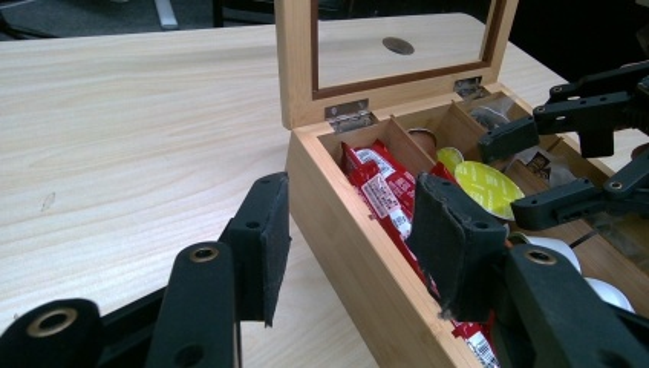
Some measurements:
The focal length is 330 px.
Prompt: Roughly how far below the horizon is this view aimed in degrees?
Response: 49 degrees

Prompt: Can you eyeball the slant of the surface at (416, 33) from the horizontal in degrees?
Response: 56 degrees

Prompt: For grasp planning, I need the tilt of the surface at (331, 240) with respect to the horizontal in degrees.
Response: 89 degrees

